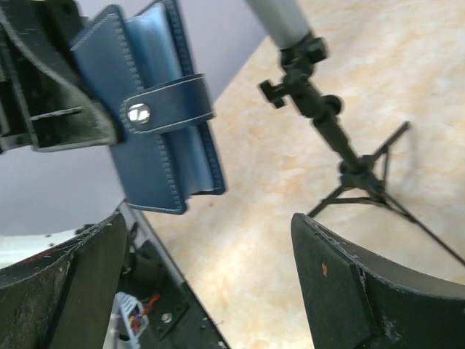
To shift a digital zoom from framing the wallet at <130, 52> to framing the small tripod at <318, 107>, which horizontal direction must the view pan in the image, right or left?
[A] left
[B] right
[B] right
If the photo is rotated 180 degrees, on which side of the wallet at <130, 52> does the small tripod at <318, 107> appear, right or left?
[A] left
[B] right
[A] left
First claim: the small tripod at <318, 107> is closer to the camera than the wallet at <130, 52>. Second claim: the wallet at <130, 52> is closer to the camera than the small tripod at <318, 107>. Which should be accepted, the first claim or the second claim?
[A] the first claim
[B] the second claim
[B] the second claim
